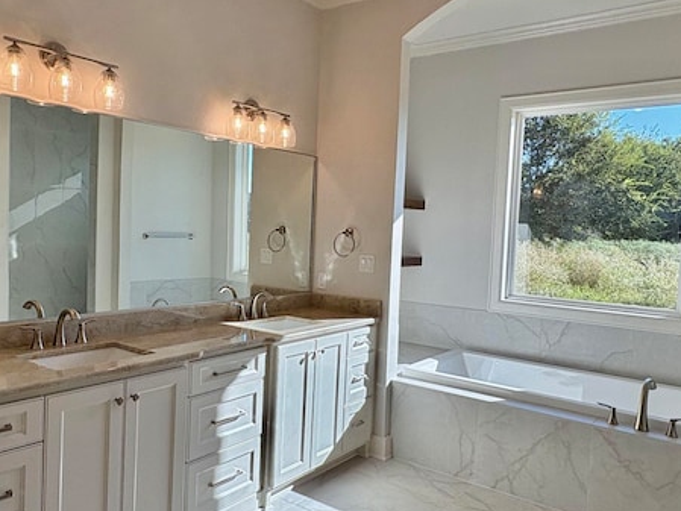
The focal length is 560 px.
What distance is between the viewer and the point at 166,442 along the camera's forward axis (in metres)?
2.15

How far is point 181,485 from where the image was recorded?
7.33 feet

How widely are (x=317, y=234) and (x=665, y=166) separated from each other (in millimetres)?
2228

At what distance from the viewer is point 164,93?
2.65m

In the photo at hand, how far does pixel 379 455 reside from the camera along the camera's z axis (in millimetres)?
3455

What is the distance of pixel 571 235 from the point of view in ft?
13.3

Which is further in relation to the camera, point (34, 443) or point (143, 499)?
point (143, 499)

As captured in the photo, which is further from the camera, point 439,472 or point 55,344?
point 439,472

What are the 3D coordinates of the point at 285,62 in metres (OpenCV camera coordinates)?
(-0.34, -1.16, 3.36)

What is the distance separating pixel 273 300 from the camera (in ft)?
11.2

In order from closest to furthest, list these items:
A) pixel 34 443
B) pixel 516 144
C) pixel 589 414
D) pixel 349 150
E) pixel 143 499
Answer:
pixel 34 443, pixel 143 499, pixel 589 414, pixel 349 150, pixel 516 144

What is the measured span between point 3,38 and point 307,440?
2.28 m

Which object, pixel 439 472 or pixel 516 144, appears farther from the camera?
pixel 516 144

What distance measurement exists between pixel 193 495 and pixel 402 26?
8.96 feet

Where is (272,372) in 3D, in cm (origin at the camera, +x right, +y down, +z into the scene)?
(-33, 56, 268)

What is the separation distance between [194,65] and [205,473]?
1955mm

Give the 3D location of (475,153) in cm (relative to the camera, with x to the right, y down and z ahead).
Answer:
(99, -75, 427)

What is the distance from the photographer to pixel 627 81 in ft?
12.3

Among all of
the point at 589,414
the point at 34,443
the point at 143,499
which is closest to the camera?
the point at 34,443

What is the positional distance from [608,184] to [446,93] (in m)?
1.32

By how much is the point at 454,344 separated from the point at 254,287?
1.77 metres

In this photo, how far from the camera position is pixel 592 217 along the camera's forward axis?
399 centimetres

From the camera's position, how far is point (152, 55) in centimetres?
257
